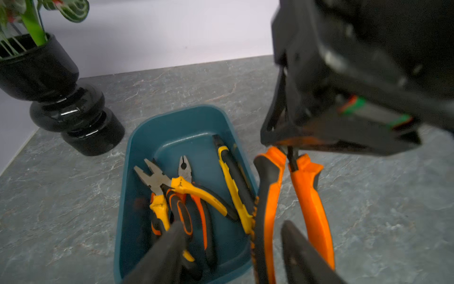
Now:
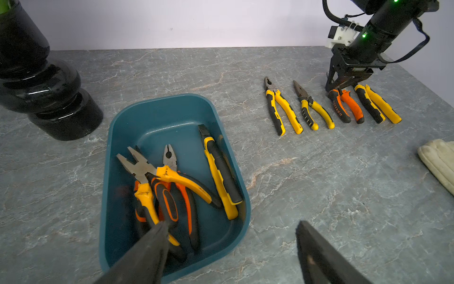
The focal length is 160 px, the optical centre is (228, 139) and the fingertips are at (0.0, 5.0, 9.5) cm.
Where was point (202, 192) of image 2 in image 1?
[217, 203]
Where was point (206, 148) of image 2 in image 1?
[221, 158]
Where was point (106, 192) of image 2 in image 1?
[123, 204]
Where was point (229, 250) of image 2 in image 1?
[246, 269]
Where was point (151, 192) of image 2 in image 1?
[166, 204]
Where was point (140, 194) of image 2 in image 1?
[155, 206]
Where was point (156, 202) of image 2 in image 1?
[171, 215]
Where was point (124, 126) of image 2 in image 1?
[141, 140]
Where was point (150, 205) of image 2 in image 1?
[164, 218]
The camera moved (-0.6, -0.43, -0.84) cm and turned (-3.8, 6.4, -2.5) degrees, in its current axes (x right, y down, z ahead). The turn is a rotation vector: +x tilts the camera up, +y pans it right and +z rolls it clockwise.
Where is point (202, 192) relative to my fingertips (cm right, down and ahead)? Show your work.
Match in image 1: (217, 203)
Lens distortion: small
Corrected for the turn = (217, 203) rotated by (3.8, -6.4, 2.5) degrees = (197, 191)
Parallax in x = 197 − 202 = -5 px, too small to triangulate
Depth ≈ 23.6 cm
Right of the camera ≈ -4.0 cm
Down from the camera ≈ 7.3 cm
From the fingertips = (right, down, depth) − fingertips = (-4.0, 7.3, 23.6) − (0.0, 5.0, 9.5) = (-4.0, 2.3, 14.1) cm
Would the fingertips close on that exact spot? no
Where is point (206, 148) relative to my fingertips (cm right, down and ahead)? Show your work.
Match in image 1: (221, 158)
Lens distortion: small
Corrected for the turn = (221, 158) rotated by (3.8, -6.4, 2.5) degrees = (202, 147)
Parallax in x = 202 − 206 = -4 px, too small to triangulate
Depth ≈ 27.2 cm
Right of the camera = (x − centre x) × depth ÷ focal length = (206 − 228) × 27.2 ÷ 160 = -3.7 cm
Down from the camera = (y − centre y) × depth ÷ focal length = (148 − 139) × 27.2 ÷ 160 = 1.5 cm
From the fingertips = (right, down, depth) − fingertips = (-3.7, 1.5, 27.2) − (0.0, 5.0, 9.5) = (-3.7, -3.5, 17.7) cm
Would the fingertips close on that exact spot? no
